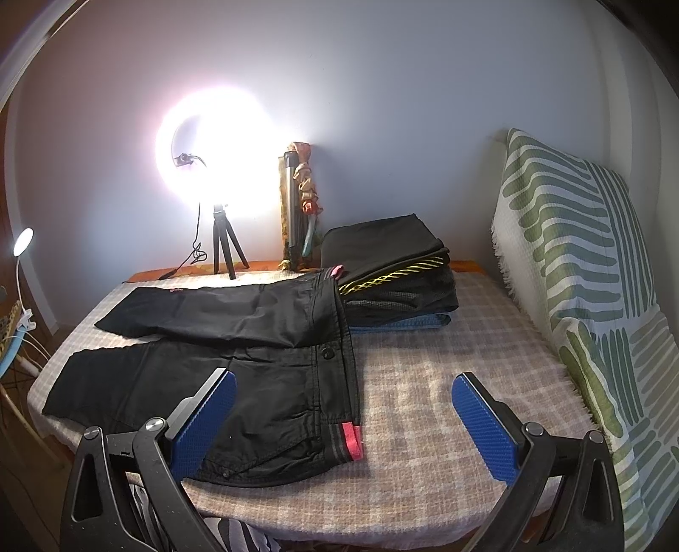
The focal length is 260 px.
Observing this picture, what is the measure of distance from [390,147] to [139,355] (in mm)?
711

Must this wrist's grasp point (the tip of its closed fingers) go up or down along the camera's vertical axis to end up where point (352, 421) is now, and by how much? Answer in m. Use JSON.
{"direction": "down", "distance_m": 0.120}

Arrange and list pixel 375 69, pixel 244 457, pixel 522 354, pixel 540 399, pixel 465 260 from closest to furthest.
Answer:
pixel 244 457
pixel 540 399
pixel 522 354
pixel 375 69
pixel 465 260

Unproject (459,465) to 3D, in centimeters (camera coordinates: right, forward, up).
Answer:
(13.6, 23.1, -19.9)

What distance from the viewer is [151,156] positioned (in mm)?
523

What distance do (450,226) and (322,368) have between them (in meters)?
0.525

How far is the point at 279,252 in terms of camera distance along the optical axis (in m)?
0.704

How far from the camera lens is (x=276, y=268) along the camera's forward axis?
66.2 cm

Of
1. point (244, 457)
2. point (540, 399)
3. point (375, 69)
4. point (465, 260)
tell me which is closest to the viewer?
point (244, 457)

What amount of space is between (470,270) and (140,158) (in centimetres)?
101.4

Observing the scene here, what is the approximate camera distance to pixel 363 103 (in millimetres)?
496

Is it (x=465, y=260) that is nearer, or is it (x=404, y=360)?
(x=404, y=360)

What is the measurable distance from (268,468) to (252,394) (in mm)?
116

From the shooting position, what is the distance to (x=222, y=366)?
1.201ft

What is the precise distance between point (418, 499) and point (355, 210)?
615 mm

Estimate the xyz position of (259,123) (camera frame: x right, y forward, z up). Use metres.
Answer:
(-0.202, 0.512, 0.411)

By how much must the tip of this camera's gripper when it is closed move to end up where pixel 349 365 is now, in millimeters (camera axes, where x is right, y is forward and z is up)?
(9, 232, -67)

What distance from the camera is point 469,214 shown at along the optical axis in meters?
0.634

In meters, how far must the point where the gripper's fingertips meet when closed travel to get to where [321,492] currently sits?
0.198

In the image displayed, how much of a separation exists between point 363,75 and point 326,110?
129mm

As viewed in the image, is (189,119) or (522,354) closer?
(522,354)

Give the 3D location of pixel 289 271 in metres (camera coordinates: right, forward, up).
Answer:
(-0.131, 0.642, 0.055)

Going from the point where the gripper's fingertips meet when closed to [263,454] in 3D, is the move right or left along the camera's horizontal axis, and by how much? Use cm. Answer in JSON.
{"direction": "left", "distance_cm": 9.1}

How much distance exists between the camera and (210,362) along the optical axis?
37.1cm

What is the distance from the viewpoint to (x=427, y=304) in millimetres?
398

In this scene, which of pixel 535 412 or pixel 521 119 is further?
pixel 521 119

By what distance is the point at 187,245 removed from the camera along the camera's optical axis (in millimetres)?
680
